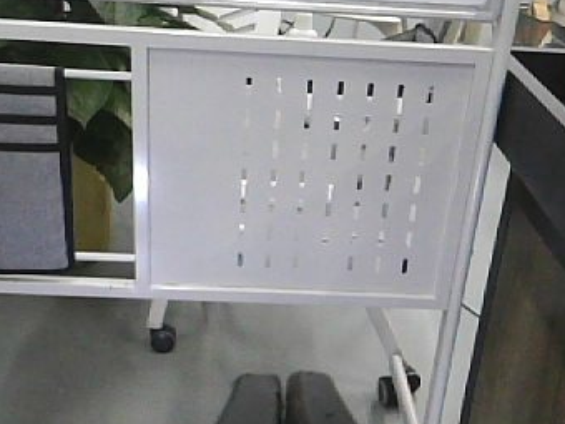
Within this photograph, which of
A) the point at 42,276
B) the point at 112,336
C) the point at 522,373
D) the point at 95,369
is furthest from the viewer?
the point at 112,336

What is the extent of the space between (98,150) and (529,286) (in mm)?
1022

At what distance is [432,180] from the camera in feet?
3.667

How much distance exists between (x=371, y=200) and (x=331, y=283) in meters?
0.141

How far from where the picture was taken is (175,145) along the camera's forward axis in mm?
1083

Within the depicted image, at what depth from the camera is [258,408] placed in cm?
10.2

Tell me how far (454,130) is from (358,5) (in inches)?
8.29

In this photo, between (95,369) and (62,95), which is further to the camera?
(95,369)

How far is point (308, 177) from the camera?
1108 mm

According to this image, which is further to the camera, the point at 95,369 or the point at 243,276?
the point at 95,369

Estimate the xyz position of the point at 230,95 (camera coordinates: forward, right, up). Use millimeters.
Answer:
(1054, -67, 149)

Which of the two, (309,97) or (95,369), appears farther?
(95,369)

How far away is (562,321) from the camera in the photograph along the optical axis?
97.1cm

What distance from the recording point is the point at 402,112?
1072 mm

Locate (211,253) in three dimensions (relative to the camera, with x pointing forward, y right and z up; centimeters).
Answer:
(115.5, -10.0, -5.9)

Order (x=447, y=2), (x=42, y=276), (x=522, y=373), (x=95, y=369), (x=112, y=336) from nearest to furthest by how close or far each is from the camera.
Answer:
(x=447, y=2) → (x=522, y=373) → (x=42, y=276) → (x=95, y=369) → (x=112, y=336)

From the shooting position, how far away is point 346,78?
41.34 inches

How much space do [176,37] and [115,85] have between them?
638 millimetres

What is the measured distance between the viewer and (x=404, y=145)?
3.587ft

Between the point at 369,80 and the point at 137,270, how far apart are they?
41.7 cm

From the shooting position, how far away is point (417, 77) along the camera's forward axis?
1.053 m

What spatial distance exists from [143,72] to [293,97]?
19.1 centimetres

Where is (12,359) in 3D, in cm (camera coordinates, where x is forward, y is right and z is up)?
(167.7, -55.0, -30.2)
